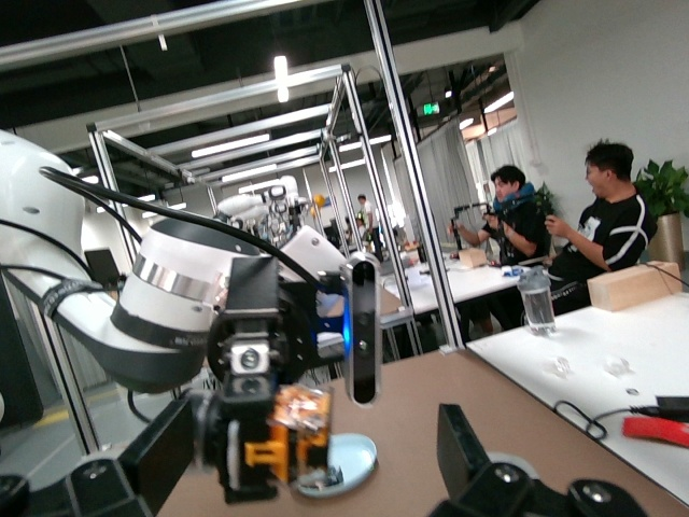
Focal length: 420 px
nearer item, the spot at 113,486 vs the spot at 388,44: The spot at 113,486.
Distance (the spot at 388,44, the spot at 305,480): 130 cm.
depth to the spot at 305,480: 23 cm.
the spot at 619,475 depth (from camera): 66 cm.
